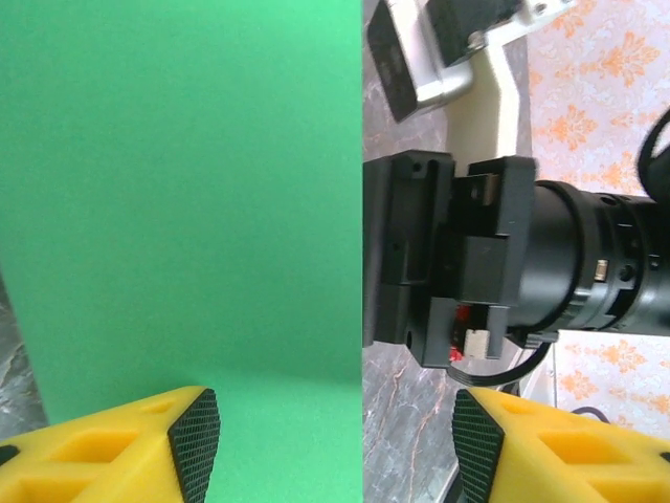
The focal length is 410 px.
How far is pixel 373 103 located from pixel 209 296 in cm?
19.6

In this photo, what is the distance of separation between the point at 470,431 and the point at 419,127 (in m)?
0.249

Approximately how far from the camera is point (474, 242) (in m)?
0.112

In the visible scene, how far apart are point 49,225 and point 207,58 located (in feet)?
0.156

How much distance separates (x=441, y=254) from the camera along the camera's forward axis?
0.127 m

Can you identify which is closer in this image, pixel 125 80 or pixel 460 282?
pixel 125 80

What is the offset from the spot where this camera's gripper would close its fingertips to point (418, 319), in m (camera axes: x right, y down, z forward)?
(0.027, -0.013, 0.039)

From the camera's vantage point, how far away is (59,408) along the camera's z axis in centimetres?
9.5

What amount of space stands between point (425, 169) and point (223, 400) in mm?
86

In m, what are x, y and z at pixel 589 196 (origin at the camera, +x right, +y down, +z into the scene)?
(0.096, -0.021, 0.150)

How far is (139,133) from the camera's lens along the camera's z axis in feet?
0.269

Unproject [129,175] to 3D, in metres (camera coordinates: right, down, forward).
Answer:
(-0.041, -0.016, 0.084)

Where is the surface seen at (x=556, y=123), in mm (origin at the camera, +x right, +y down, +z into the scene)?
(313, -179, 565)

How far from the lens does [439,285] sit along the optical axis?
0.127m

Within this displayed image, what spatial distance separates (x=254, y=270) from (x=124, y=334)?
0.033 metres

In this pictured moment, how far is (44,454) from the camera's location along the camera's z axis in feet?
0.204

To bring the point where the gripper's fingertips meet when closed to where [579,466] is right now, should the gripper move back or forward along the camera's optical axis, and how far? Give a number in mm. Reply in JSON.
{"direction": "back", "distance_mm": 35}

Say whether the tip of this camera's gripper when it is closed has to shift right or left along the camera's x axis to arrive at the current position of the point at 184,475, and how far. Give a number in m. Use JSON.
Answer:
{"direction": "left", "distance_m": 0.028}

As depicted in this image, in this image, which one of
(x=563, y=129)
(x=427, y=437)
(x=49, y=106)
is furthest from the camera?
(x=563, y=129)

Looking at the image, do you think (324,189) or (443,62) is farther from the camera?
(443,62)

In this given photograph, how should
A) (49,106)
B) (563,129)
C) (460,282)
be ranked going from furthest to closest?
(563,129) → (460,282) → (49,106)

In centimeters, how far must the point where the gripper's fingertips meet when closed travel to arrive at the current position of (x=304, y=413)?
1.1

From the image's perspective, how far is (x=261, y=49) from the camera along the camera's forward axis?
8.0cm

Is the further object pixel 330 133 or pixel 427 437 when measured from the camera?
pixel 427 437

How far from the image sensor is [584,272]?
0.138 metres

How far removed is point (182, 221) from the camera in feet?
0.284
